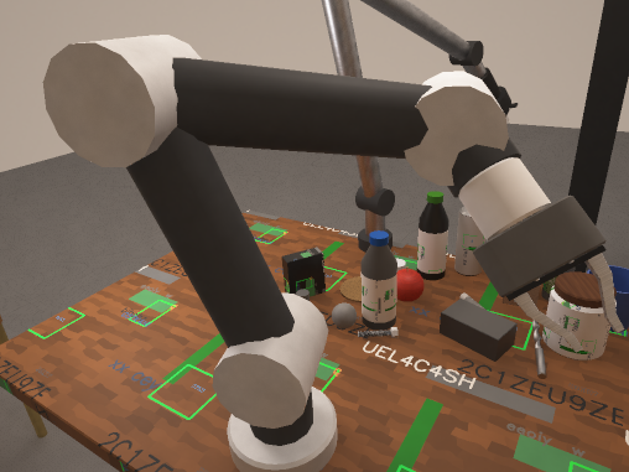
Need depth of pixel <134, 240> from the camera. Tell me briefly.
Close to 278.8 centimeters.
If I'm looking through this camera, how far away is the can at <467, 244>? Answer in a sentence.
The depth is 88.0 centimeters.
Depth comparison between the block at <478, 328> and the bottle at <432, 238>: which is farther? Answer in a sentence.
The bottle is the more distant one.
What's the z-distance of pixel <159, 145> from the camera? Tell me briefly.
Close to 40.8 centimeters.
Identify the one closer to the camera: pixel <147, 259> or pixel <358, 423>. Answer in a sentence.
Pixel <358, 423> is closest.
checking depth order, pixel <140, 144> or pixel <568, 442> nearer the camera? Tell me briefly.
Pixel <140, 144>, it seems.
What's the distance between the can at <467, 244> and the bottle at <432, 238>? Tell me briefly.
Just about 7.2 centimeters.
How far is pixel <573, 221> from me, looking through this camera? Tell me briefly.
Somewhere near 42.7 centimeters.
